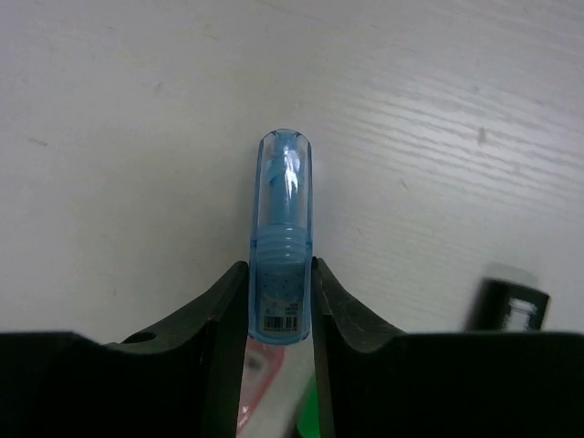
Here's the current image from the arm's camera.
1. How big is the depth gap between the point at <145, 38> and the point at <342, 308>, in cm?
The range offset of the point at <145, 38> beyond the point at <342, 308> is 6.4 centimeters.
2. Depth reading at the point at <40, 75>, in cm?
Looking through the camera, the point at <40, 75> is about 16.2 centimeters away.
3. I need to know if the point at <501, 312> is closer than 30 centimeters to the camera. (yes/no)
Yes
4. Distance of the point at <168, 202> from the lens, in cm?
In this image, the depth of the point at <168, 202> is roughly 16.3 centimeters.
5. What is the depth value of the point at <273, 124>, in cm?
In camera coordinates, the point at <273, 124> has a depth of 15.5 centimeters.
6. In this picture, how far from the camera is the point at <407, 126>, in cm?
The range from the camera to the point at <407, 126> is 15.0 centimeters.
